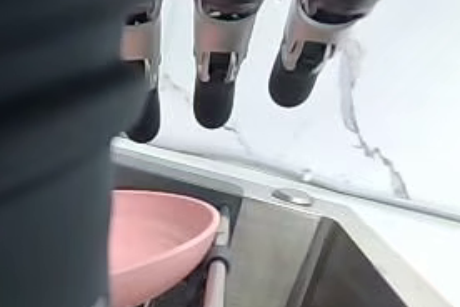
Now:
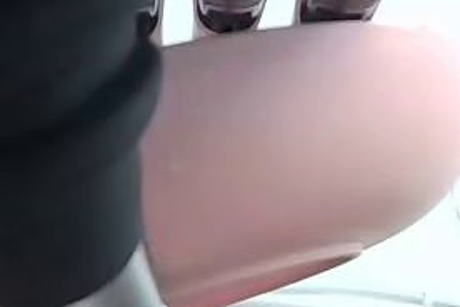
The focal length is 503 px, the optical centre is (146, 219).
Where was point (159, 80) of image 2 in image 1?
on the gripper
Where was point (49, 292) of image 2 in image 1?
on the gripper
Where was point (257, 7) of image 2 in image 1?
on the gripper
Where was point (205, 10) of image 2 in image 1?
on the gripper
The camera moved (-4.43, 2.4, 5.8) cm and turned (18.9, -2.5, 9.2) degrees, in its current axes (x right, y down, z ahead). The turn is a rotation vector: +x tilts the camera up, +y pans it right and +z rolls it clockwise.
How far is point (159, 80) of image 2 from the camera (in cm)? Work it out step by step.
Match in image 1: it moves with the camera, so can't triangulate
Depth by eye ~ 6.1 cm
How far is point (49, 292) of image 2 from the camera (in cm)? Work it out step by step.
Match in image 1: it moves with the camera, so can't triangulate
Depth by eye ~ 6.7 cm
